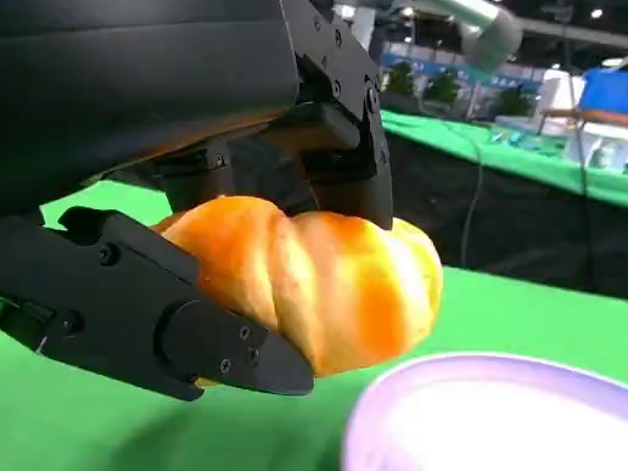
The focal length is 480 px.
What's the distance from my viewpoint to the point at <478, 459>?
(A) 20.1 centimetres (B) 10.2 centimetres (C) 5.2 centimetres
(A)
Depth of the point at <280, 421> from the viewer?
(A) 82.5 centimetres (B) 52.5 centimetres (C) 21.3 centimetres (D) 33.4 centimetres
(C)
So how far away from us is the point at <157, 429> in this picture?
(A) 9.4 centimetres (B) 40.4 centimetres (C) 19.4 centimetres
(C)
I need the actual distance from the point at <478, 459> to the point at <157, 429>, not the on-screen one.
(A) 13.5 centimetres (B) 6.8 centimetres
(A)
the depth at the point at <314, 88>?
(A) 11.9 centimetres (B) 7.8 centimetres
(A)
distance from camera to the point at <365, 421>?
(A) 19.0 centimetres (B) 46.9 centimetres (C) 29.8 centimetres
(A)
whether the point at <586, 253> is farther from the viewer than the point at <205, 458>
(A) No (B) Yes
(B)
